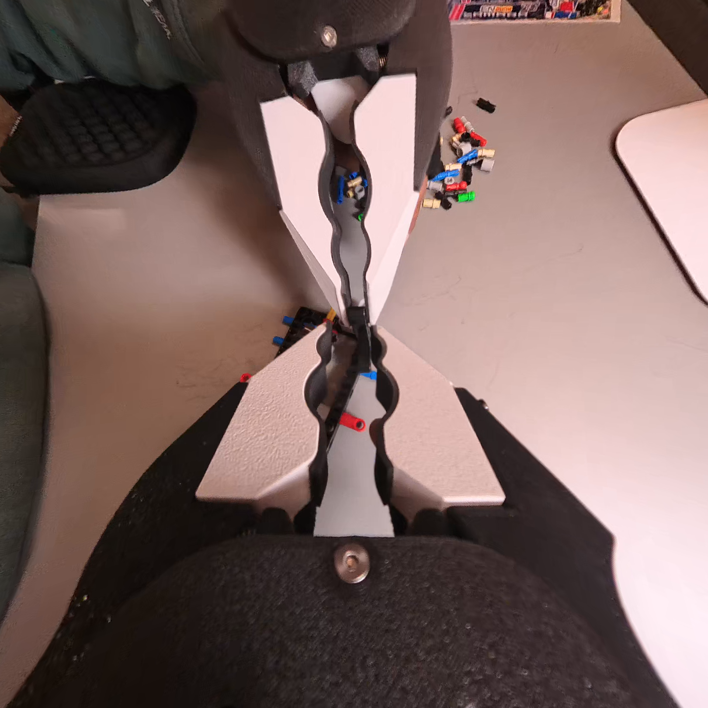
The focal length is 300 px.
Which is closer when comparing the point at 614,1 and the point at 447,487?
the point at 447,487

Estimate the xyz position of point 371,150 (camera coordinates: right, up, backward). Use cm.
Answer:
(0.8, 8.6, -12.5)

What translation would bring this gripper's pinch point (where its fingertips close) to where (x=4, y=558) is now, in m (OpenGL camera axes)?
(-0.199, -0.131, -0.016)

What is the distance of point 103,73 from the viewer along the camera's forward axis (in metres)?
0.259

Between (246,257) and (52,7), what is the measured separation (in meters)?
0.212

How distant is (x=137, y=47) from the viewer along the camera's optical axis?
0.215 metres

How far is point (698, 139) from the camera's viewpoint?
0.209 meters

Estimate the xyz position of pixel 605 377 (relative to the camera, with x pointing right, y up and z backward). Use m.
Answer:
(0.150, -0.014, -0.177)

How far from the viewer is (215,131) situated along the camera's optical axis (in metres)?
0.278

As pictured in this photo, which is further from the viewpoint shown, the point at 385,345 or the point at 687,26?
the point at 687,26

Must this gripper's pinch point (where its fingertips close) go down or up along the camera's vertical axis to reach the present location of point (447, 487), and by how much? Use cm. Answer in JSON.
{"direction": "down", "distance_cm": 4.4}

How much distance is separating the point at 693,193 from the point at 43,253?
0.504 m

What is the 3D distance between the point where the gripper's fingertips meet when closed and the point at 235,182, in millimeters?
199

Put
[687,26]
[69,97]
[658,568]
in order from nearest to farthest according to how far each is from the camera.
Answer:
[658,568] < [687,26] < [69,97]

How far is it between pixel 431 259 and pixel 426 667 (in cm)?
21.1

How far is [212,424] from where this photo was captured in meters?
0.080

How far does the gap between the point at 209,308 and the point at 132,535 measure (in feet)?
0.636

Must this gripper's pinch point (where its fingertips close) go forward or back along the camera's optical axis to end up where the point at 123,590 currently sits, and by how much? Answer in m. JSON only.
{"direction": "back", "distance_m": 0.103}

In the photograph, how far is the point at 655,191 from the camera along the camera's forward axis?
203 mm

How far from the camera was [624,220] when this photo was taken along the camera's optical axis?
204mm

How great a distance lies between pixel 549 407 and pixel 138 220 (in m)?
0.348

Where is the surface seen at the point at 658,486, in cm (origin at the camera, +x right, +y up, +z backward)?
(16.3, -7.1, -15.9)

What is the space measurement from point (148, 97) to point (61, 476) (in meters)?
0.327

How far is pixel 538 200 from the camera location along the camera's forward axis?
216mm

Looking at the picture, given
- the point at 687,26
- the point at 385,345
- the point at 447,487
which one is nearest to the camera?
the point at 447,487

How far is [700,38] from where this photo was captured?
0.239 meters

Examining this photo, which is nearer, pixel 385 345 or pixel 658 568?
pixel 385 345
